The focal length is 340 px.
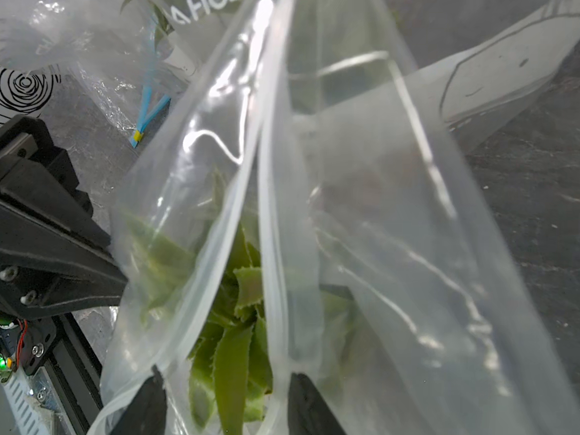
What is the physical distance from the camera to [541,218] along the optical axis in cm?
28.3

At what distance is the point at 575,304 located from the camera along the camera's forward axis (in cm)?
26.6

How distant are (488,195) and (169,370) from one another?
27.3 cm

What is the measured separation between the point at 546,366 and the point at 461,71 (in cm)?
20.6

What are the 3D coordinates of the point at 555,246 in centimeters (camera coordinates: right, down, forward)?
(18.0, 1.8, 27.6)

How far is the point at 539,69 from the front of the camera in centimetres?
17.8

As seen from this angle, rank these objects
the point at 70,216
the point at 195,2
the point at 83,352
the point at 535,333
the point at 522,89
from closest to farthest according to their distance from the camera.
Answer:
the point at 195,2
the point at 70,216
the point at 522,89
the point at 535,333
the point at 83,352

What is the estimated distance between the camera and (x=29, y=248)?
4.45 inches

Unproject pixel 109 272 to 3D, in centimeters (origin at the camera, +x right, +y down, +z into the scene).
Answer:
(-7.4, 2.1, 12.7)

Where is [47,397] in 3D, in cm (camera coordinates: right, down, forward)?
(-29.4, 20.4, 36.8)

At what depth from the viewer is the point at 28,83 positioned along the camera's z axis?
541 millimetres

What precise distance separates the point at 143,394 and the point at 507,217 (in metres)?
0.288

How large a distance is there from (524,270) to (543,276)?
1.1cm

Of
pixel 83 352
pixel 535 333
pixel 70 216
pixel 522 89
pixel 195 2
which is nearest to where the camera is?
pixel 195 2

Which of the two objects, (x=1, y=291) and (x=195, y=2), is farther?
(x=1, y=291)

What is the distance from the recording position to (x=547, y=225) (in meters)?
0.281

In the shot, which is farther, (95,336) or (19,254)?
(95,336)

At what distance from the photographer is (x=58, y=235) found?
0.120m

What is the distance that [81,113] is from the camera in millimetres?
486

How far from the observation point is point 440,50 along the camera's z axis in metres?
0.141

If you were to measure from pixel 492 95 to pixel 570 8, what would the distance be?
0.038 meters

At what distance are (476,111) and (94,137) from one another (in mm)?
478
